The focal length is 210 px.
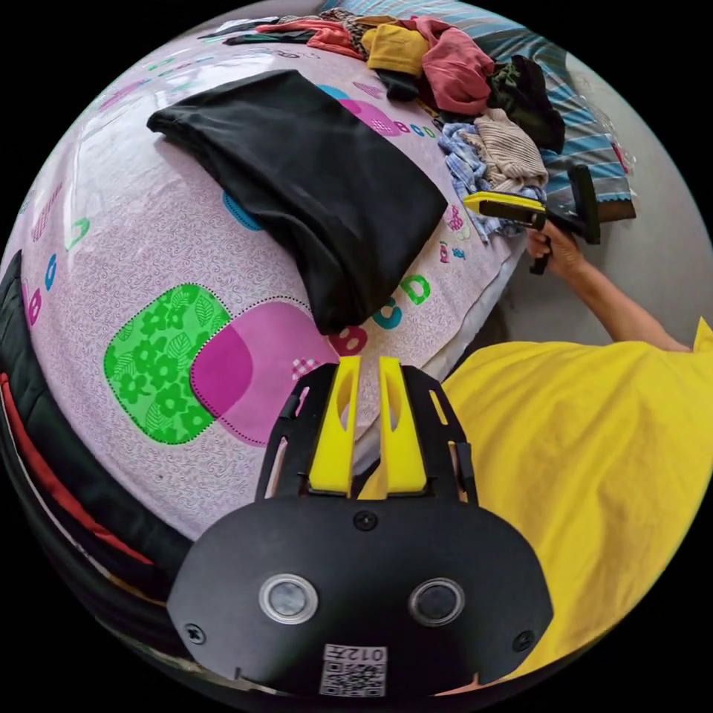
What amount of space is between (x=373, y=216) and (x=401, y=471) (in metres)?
0.298

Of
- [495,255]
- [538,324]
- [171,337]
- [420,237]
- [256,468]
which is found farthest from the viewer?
[538,324]

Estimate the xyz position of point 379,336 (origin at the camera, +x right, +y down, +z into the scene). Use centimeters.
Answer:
(2.7, -3.5, 27.1)

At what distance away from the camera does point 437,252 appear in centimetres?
32.6

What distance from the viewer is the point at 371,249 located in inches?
9.45

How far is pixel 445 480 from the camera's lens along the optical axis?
0.201 ft

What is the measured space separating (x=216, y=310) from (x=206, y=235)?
0.288 feet

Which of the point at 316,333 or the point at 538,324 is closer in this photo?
the point at 316,333

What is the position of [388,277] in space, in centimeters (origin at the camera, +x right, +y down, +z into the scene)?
(3.7, -11.0, 25.4)

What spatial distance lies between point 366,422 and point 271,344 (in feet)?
0.477

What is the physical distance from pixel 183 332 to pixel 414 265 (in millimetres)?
317

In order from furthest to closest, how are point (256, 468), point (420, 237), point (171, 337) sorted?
point (420, 237) → point (256, 468) → point (171, 337)

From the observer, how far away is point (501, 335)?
203.6 centimetres

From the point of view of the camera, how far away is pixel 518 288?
1743 mm

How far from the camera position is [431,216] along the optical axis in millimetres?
285

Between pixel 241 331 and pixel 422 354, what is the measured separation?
0.794 feet

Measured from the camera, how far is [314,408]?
8.8 cm

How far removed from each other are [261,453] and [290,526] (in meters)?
0.190

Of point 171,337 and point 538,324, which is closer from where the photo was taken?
point 171,337

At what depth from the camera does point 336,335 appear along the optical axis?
0.241m

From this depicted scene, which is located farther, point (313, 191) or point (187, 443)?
point (313, 191)

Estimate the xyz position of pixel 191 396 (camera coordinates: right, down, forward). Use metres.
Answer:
(-0.166, 0.033, 0.167)

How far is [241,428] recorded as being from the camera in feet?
0.633
